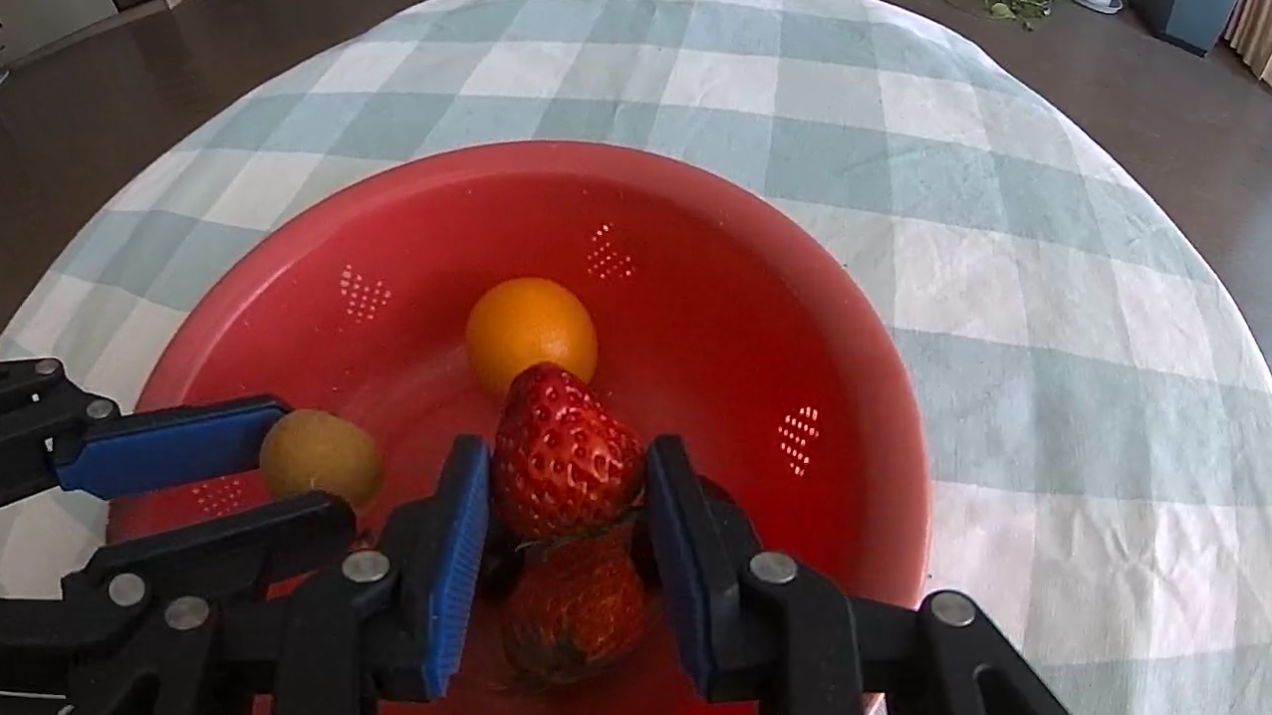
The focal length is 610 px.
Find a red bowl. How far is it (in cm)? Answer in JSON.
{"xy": [742, 343], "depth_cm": 15.7}
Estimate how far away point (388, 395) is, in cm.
19.6
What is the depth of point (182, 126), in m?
1.439
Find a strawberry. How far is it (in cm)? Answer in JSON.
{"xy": [565, 472], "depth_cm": 11.3}
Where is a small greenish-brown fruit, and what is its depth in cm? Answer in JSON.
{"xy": [311, 450], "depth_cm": 11.9}
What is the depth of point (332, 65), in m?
0.355
